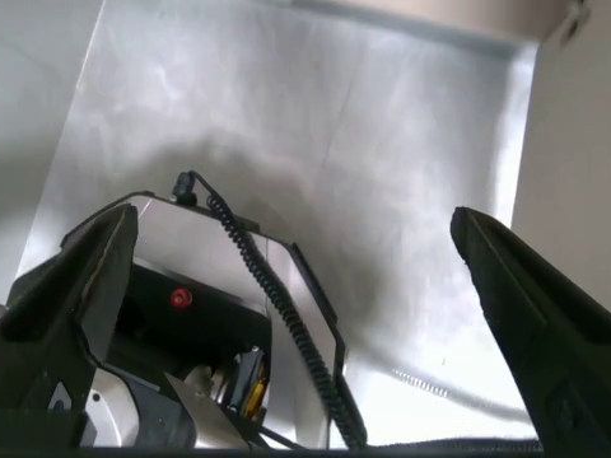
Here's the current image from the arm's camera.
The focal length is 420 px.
is the spot at (568, 40) further away than 0.2 m from cam
Reply YES or NO.
=> YES
What's the z-distance of the spot at (339, 270) from the camera in m?
=> 0.755 m
distance camera the spot at (241, 200)
I need it in m.
=> 0.782 m
What depth does the camera see the spot at (357, 293) at in m?
=> 0.751 m
Could you estimate how far the spot at (363, 303) is from the camera in m?
=> 0.750 m
From the camera, how far is the spot at (354, 172) in m?
=> 0.754 m
What is the depth value of the spot at (467, 307) in m?
=> 0.720 m
